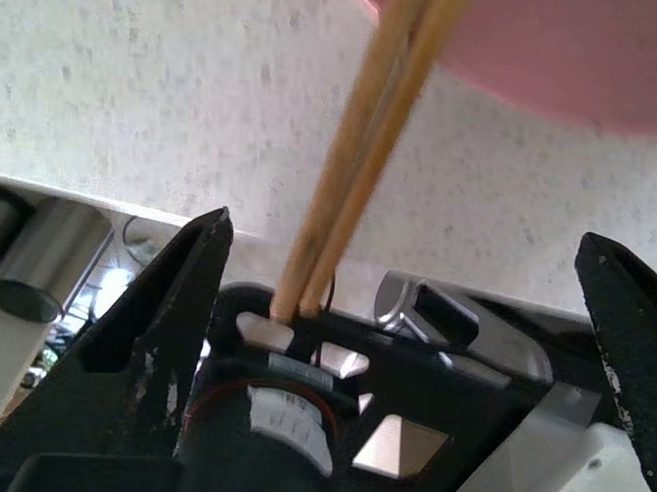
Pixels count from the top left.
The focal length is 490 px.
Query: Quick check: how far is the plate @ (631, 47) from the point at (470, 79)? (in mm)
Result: approximately 46mm
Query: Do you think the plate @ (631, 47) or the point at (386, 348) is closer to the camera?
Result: the plate @ (631, 47)
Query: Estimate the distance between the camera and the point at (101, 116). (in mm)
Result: approximately 178mm
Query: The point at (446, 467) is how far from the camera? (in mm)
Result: approximately 351mm
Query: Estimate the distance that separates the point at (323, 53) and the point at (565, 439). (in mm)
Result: approximately 316mm
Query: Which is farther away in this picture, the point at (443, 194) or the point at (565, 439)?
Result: the point at (565, 439)
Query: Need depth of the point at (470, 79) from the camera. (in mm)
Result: approximately 150mm
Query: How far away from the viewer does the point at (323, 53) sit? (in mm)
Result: approximately 152mm
